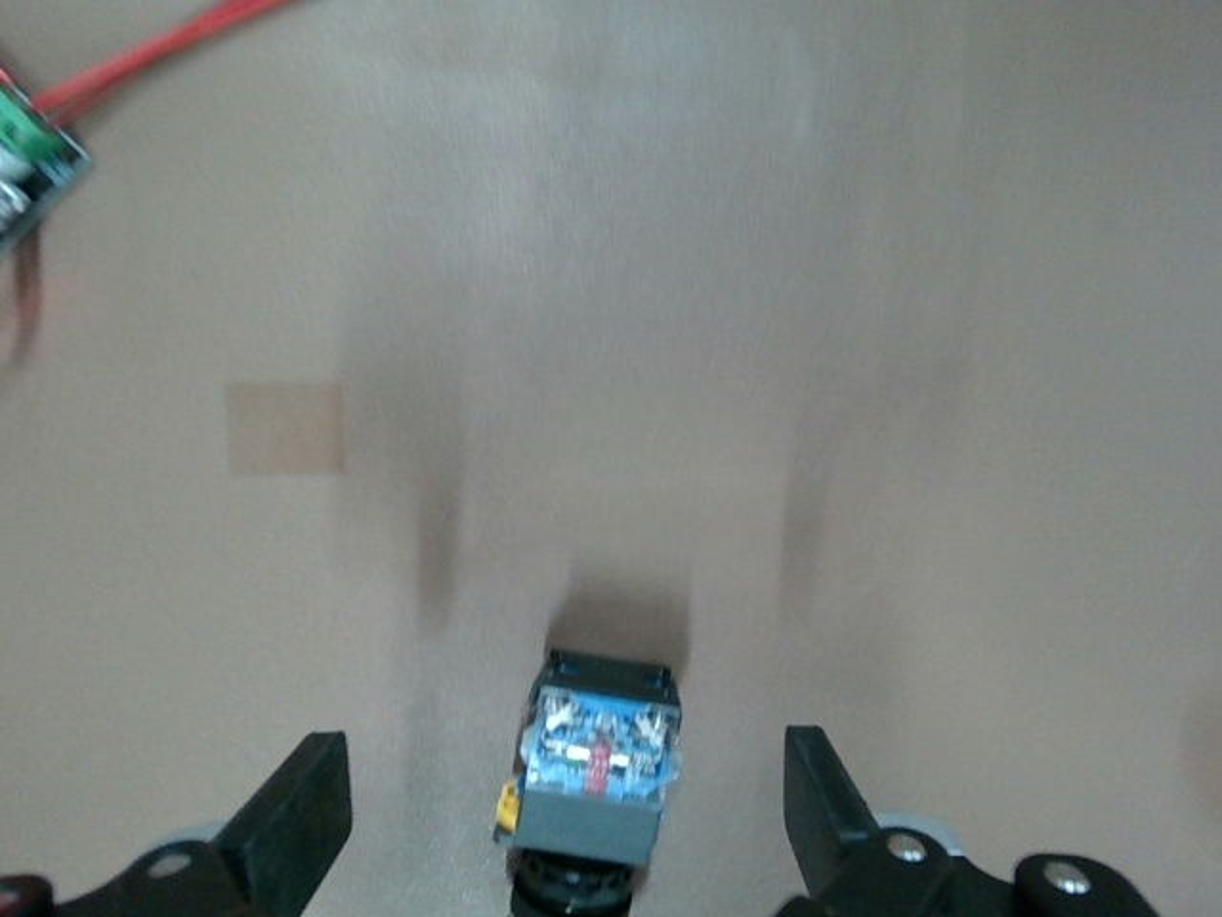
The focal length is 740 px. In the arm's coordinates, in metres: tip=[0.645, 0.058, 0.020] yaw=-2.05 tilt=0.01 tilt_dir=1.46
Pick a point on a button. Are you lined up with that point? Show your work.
Button: pixel (594, 767)
Where the gripper would land: (571, 739)
Error right in the picture ≈ 0.005 m
Error up in the picture ≈ -0.006 m
Picture right, in the arm's axes = (cos(yaw), sin(yaw)) = (cos(-2.05), sin(-2.05)) = (-0.461, -0.887)
Picture up, in the arm's axes = (-sin(yaw), cos(yaw)) = (0.887, -0.461)
Move = error right · picture right + error up · picture up = 0.005 · (-0.461, -0.887) + (-0.006) · (0.887, -0.461) = (-0.008, -0.002) m
Goal = tip + move = (0.645, 0.058) + (-0.008, -0.002) = (0.637, 0.056) m
Distance to move = √((-0.008)² + (-0.002)²) = 0.008 m
Lined up (within 0.02 m)? 0.008 < 0.02, so yes
